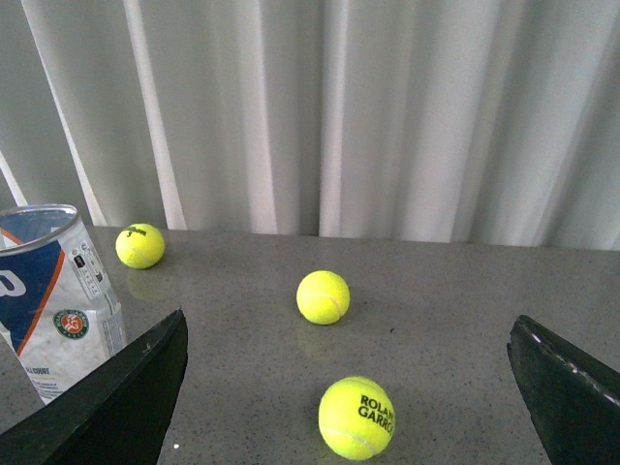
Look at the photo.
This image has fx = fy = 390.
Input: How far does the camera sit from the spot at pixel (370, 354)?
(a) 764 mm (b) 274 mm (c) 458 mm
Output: c
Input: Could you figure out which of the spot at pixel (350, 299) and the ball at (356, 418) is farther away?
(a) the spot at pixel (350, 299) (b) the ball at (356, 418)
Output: a
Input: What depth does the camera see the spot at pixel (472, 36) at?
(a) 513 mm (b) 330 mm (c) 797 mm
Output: a
